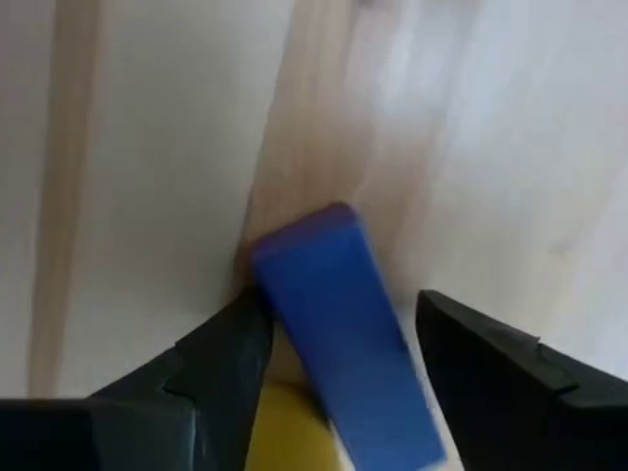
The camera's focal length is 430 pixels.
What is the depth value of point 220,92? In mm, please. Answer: 84 millimeters
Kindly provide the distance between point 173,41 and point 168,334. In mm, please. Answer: 65 millimeters
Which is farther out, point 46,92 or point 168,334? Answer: Point 168,334
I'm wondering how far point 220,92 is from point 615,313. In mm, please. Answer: 125 millimeters
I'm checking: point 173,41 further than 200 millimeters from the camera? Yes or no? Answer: No
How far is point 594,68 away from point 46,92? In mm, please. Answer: 115 millimeters
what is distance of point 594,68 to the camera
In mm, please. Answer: 96 millimeters
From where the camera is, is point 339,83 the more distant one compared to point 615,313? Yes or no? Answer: No
